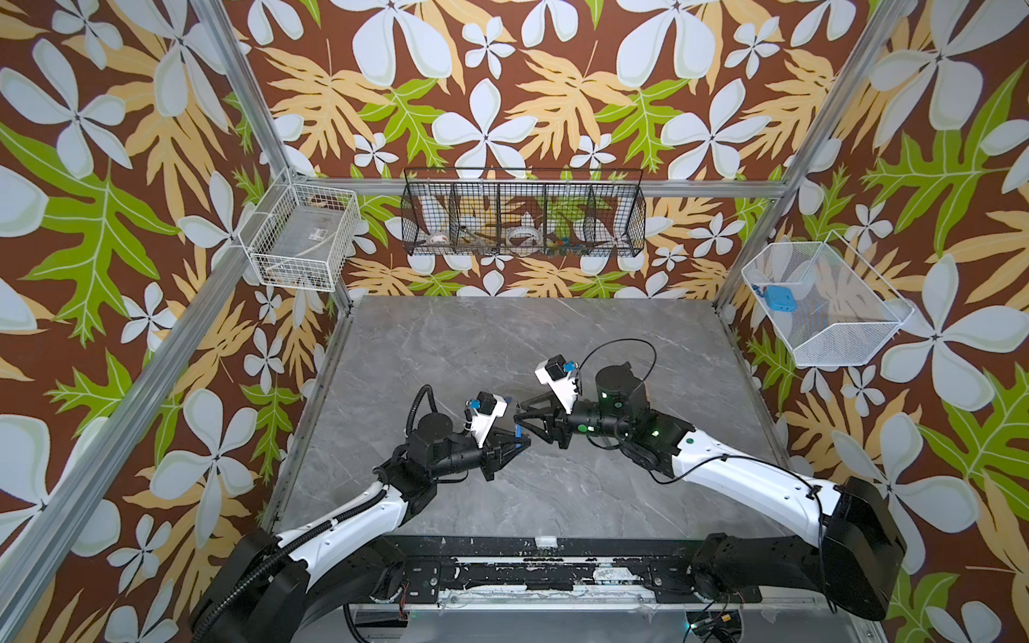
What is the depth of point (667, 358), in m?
1.097
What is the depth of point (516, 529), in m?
0.822
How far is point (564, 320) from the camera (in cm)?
118.8
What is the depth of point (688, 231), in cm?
106.9
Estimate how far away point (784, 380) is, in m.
0.976
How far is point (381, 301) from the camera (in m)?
1.252
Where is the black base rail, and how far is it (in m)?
(437, 570), 0.766 m
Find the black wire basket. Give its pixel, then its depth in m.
(472, 212), 1.017 m
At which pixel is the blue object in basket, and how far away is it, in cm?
(778, 297), 87.5 cm
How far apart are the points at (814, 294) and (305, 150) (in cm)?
119.6
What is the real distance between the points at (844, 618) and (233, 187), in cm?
142.9
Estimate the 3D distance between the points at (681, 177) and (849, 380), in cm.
56.5
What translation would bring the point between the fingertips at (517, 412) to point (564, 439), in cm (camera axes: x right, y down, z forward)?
7.5, 3.2, -7.3
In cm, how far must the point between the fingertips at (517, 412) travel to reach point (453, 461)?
14.1
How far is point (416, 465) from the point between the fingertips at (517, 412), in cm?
19.6
